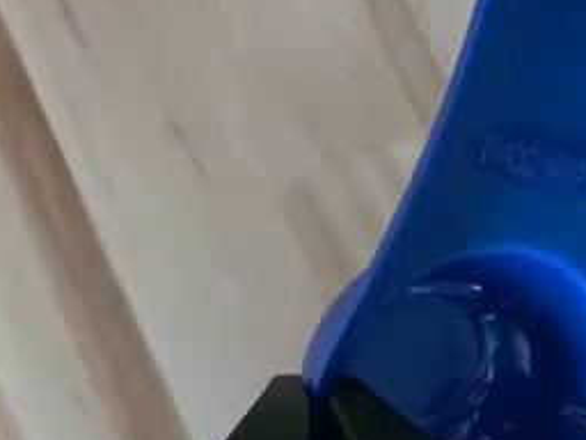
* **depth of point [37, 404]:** 7.8 inches.
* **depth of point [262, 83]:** 7.7 inches.
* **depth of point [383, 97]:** 7.6 inches.
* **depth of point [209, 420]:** 7.6 inches.
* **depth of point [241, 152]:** 7.7 inches.
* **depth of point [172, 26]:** 7.8 inches.
